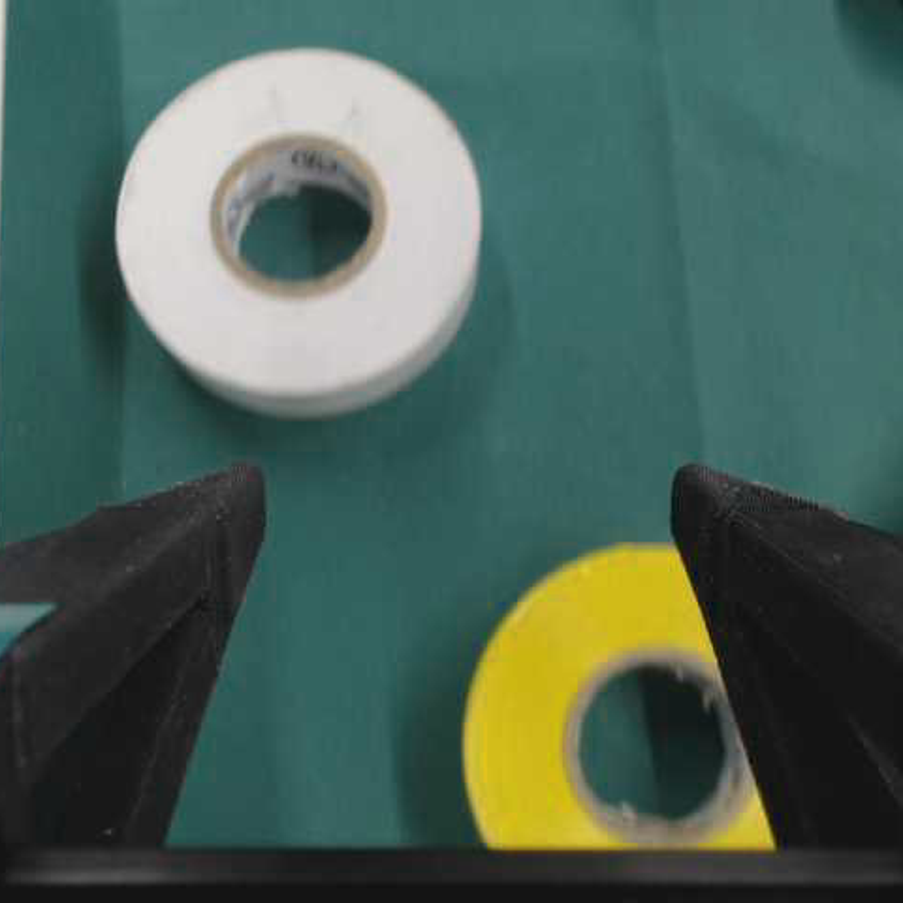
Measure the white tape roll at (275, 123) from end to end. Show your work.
Real span ≈ 7.8 cm
Edges: (174, 99), (434, 359)
Span in pixels = √((434 - 174)² + (359 - 99)²) = 368 px
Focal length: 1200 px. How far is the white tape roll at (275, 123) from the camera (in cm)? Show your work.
Distance = focal length · real span / span in pixels = 1200 · 7.8 / 368 = 25.4 cm
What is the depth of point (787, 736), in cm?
13.2
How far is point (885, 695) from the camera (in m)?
0.096
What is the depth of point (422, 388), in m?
0.258
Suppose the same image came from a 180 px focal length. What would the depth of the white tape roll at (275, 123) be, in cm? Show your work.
Distance = focal length · real span / span in pixels = 180 · 7.8 / 368 = 3.8 cm
